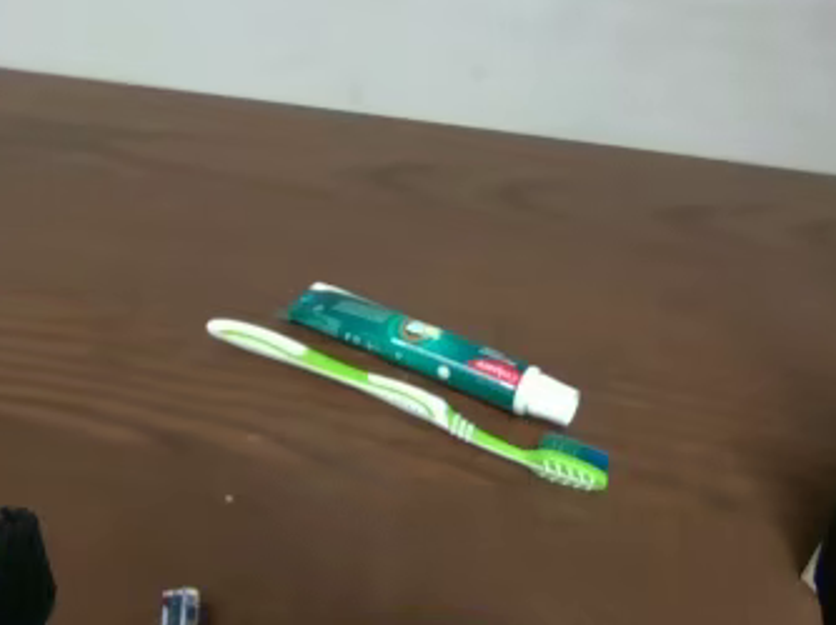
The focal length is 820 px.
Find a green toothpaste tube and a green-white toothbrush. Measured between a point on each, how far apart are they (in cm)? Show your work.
Green toothpaste tube: pixel (489, 376), depth ≈ 34.8 cm
Green-white toothbrush: pixel (566, 463), depth ≈ 32.4 cm
Offset in the image plane ≈ 4.3 cm
Depth offset = 34.8 − 32.4 = 2.4 cm
Straight-line distance = √(offset in the image plane² + depth offset²) = √(4.3² + 2.4²) = 4.9 cm
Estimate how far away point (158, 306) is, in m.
0.392
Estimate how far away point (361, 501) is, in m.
0.305
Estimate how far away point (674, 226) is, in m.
0.520
